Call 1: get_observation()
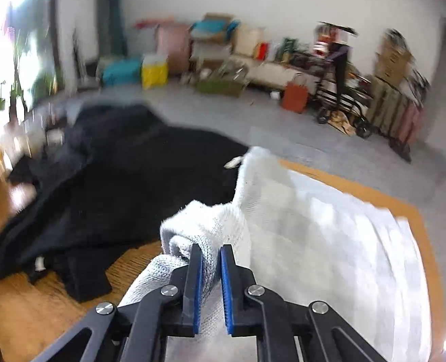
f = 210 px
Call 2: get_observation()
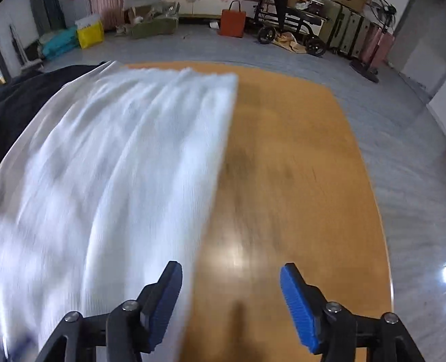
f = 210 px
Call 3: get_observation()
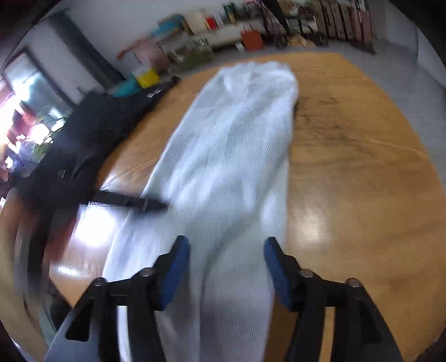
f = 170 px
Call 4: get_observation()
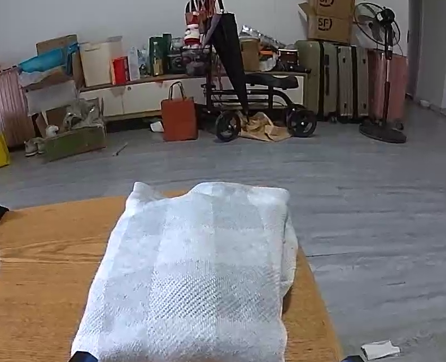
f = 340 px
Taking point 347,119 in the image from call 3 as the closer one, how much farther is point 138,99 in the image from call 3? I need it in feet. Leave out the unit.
0.8
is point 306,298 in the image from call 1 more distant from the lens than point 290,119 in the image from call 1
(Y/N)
N.
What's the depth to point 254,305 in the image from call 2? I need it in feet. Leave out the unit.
0.6
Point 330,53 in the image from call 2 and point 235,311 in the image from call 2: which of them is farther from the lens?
point 330,53 in the image from call 2
